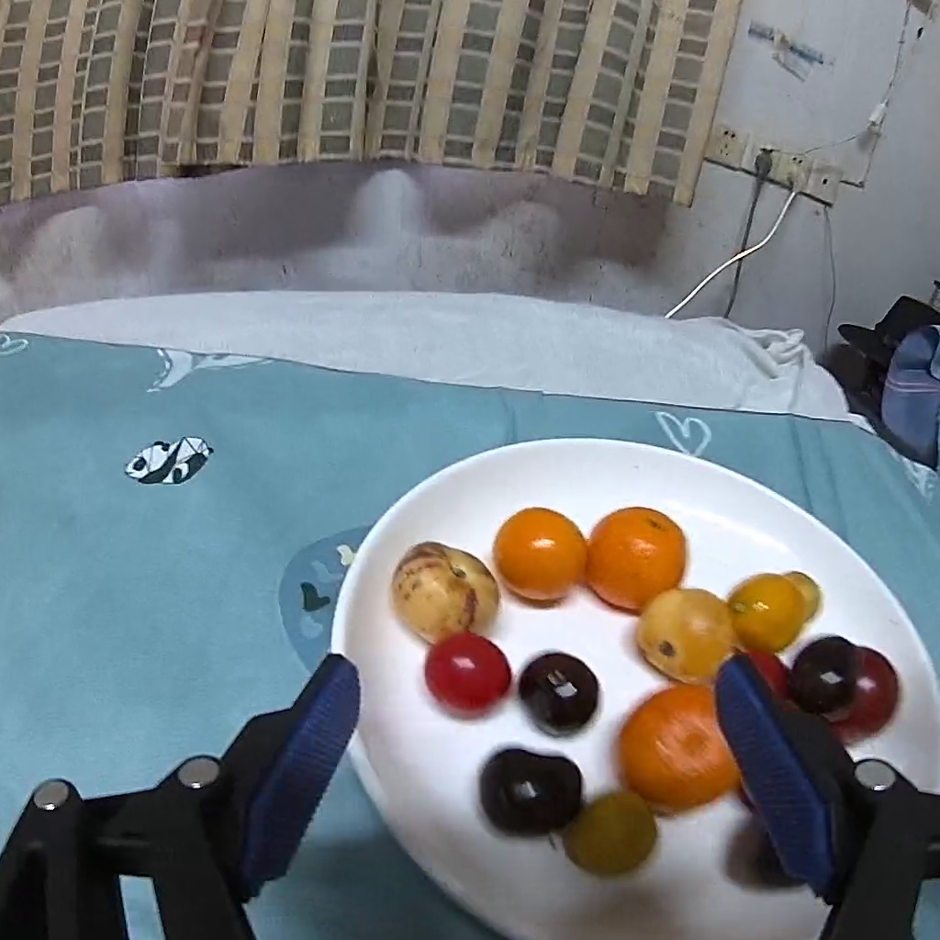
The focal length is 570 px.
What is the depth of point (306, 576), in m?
0.22
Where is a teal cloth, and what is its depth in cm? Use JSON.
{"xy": [104, 633], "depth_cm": 17.8}
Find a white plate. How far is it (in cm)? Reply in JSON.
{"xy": [675, 920], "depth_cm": 13.8}
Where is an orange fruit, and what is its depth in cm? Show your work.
Pixel: (634, 551)
Opposite edges: (589, 586), (678, 526)
Size in pixels = sqrt((678 - 589)**2 + (586 - 526)**2) = 107 px
True size ~ 4.5 cm
Distance = focal length * true size / size in pixels = 570 * 4.5 / 107 = 24.0 cm
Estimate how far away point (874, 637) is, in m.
0.24
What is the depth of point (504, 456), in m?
0.27
